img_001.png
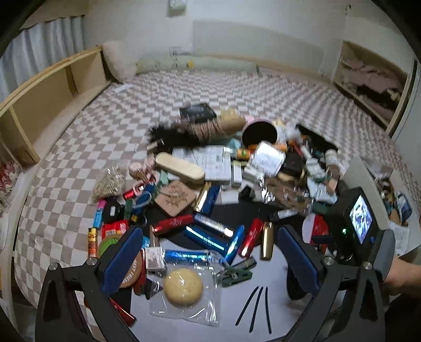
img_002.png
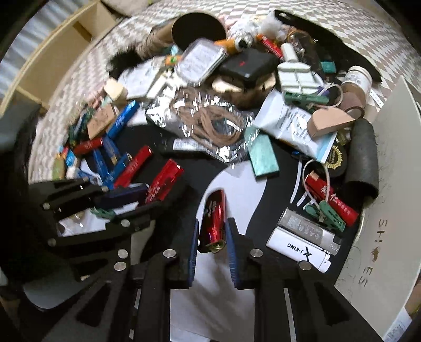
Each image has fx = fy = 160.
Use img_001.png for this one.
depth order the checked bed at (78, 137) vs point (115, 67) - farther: Point (115, 67)
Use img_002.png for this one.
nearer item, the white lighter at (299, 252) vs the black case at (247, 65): The white lighter
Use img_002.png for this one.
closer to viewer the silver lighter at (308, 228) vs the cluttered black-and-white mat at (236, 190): The silver lighter
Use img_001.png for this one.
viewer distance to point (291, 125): 0.422 meters
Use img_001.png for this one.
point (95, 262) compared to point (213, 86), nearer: Point (95, 262)
